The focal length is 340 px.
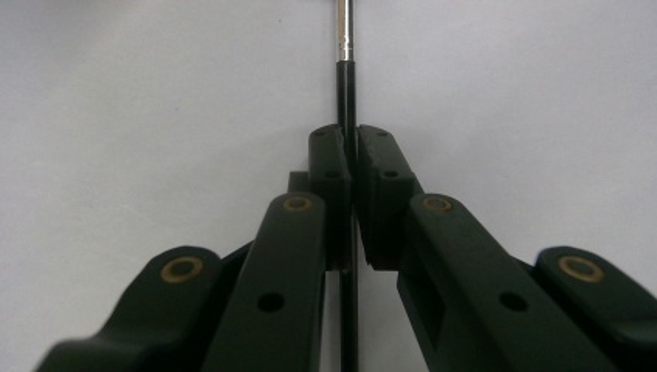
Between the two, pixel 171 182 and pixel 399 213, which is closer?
pixel 399 213

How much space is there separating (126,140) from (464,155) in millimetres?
109

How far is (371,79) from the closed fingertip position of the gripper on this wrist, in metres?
0.031

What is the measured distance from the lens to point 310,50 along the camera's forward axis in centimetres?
10.7

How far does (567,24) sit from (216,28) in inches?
4.56

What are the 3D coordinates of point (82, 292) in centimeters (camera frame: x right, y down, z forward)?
(-7.9, 3.4, 10.7)

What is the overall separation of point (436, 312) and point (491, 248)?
0.72 inches

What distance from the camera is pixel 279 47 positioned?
10.7 centimetres

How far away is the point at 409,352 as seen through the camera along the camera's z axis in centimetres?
11.5

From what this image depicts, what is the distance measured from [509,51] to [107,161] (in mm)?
135

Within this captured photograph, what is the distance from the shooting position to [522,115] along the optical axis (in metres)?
0.113

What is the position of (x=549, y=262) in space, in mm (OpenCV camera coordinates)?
(41, 14, 62)

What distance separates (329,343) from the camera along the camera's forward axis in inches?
4.20

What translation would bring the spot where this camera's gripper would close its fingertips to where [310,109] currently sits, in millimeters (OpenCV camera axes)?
(-10, -20, 1)

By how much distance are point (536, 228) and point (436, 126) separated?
50 millimetres

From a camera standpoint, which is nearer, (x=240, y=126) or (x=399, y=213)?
(x=399, y=213)

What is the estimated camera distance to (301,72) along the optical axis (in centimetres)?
10.7

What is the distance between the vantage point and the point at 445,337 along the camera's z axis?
0.201 feet

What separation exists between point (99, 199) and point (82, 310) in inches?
1.44

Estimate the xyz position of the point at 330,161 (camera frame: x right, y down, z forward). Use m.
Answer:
(0.001, -0.006, 0.085)

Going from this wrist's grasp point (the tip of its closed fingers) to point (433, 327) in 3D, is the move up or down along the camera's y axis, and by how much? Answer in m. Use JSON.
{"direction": "down", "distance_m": 0.034}

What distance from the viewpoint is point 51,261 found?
106mm

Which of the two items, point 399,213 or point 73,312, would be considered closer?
point 399,213

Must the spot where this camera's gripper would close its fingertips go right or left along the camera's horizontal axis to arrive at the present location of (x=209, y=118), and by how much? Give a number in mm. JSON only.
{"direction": "left", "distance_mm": 42}

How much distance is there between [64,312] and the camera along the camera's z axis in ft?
0.352
